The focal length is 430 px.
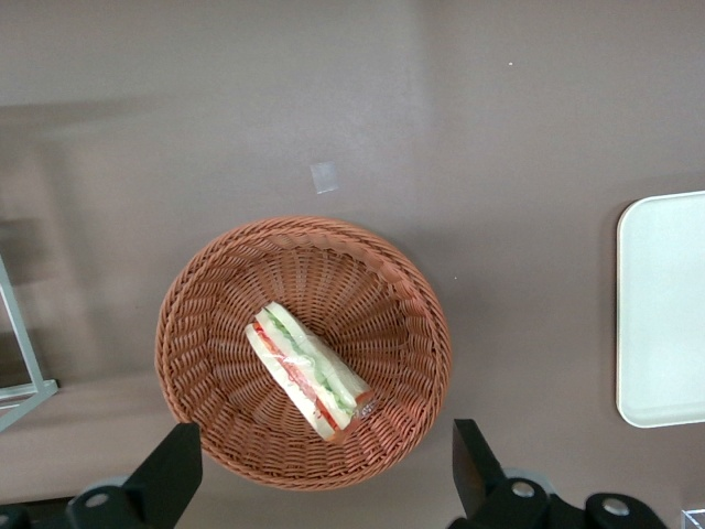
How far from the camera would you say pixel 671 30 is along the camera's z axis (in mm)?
416

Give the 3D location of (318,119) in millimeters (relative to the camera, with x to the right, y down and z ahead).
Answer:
(-37, -154, 434)

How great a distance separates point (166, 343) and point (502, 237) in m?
0.364

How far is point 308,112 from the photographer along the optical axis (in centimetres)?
43.2

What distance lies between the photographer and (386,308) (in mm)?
459

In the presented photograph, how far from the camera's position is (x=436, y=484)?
0.519 metres

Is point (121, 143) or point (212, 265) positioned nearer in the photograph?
point (212, 265)

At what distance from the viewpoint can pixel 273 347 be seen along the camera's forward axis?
1.383 feet

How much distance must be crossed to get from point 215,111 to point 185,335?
232mm

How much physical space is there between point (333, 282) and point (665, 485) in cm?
47.7

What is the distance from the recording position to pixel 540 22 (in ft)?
1.359

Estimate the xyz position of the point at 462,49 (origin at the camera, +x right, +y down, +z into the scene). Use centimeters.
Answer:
(10.5, -21.9, 42.0)

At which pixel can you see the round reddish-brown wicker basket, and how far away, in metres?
[209,298], 0.451 metres

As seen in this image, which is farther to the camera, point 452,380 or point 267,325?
point 452,380

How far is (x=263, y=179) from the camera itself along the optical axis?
44.6 centimetres

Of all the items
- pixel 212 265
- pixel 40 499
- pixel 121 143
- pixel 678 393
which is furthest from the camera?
pixel 40 499

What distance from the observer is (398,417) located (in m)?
0.459

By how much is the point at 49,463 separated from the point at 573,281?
0.651 m
